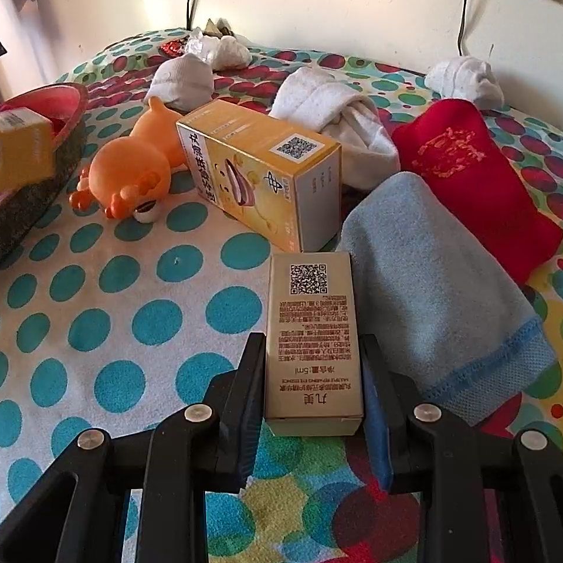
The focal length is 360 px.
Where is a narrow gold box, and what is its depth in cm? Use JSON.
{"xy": [313, 330], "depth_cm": 11.0}
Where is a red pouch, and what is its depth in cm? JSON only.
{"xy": [471, 177], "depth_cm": 14.8}
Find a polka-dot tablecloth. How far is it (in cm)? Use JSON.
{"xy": [90, 324], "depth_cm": 14.8}
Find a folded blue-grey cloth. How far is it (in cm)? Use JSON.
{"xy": [436, 289], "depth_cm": 11.6}
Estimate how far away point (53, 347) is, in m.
0.139
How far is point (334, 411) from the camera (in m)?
0.095
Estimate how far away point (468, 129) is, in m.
0.154
